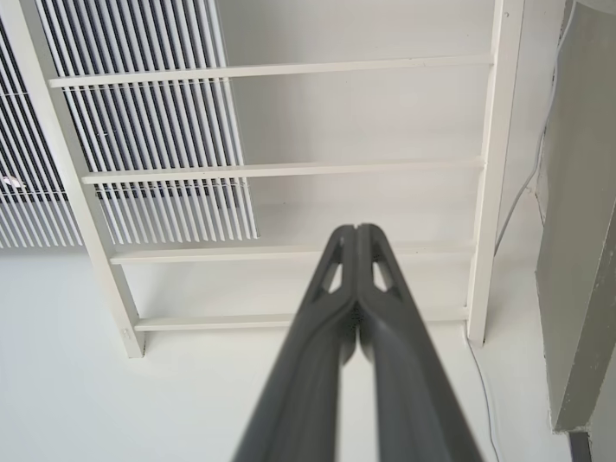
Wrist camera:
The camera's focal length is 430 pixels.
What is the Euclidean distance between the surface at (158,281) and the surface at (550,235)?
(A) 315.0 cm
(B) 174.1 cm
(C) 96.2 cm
C

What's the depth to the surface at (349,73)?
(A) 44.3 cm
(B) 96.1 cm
B

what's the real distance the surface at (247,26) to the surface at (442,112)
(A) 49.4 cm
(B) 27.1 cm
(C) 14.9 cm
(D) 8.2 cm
A

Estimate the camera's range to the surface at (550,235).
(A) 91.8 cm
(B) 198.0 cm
A

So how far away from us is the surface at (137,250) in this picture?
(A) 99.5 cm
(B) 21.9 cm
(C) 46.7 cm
A

